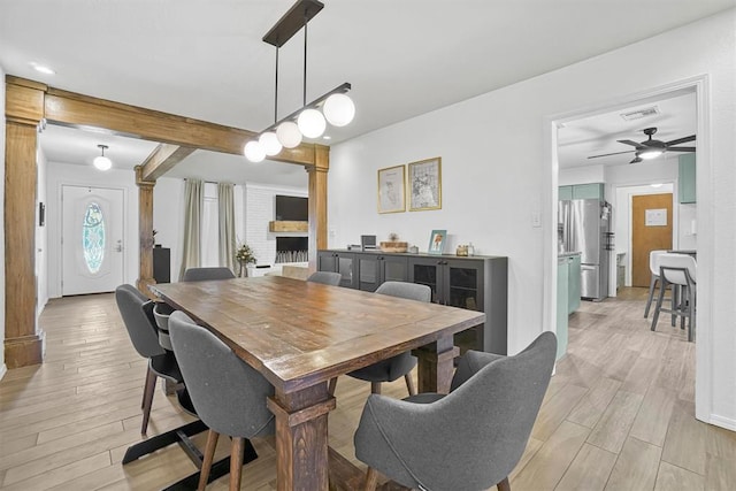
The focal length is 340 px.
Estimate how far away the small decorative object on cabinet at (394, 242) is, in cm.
378.3
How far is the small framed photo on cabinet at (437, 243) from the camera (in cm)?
347.1
